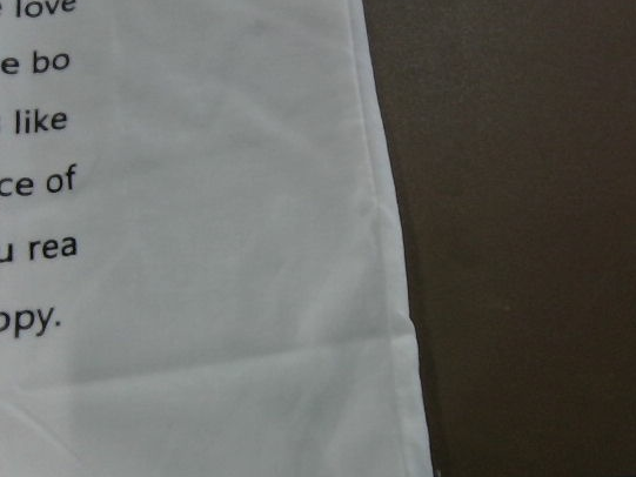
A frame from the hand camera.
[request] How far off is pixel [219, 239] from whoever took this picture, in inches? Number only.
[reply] 6.9
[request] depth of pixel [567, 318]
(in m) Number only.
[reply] 0.157
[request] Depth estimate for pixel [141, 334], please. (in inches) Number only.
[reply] 6.8
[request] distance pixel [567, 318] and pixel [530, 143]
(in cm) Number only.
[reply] 5.5
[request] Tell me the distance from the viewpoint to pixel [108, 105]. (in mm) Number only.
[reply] 190
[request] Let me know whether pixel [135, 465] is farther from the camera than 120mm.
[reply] yep
